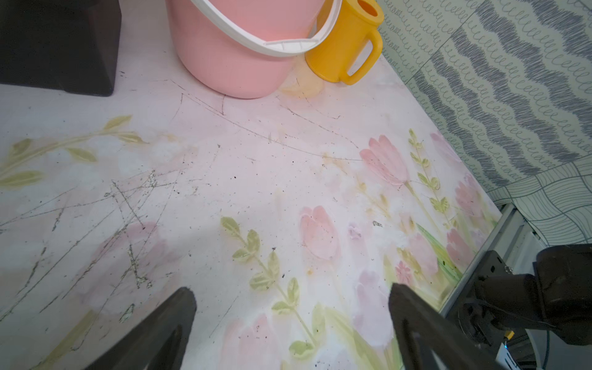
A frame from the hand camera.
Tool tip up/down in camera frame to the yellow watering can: up
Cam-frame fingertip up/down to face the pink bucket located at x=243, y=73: up
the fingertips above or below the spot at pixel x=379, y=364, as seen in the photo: above
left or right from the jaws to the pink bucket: left
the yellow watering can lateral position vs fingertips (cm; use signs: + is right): 7.3
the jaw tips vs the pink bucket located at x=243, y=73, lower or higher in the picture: lower
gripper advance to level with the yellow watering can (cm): 37.1
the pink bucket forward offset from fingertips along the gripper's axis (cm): 22.3
